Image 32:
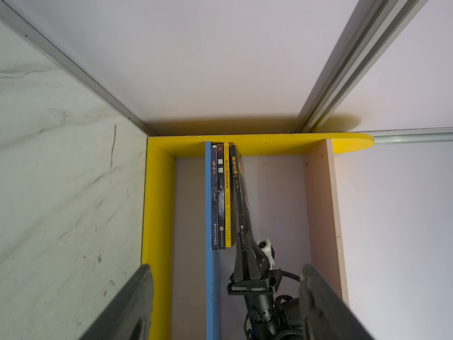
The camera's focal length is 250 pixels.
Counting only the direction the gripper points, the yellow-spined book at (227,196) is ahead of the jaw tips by 363 mm.
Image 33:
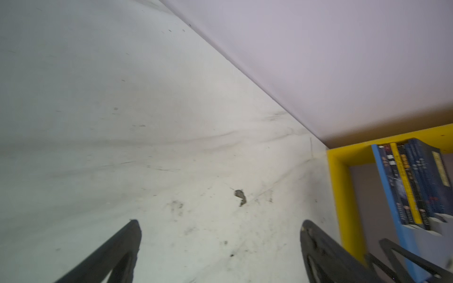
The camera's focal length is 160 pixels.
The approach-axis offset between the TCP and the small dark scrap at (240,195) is 154 mm.
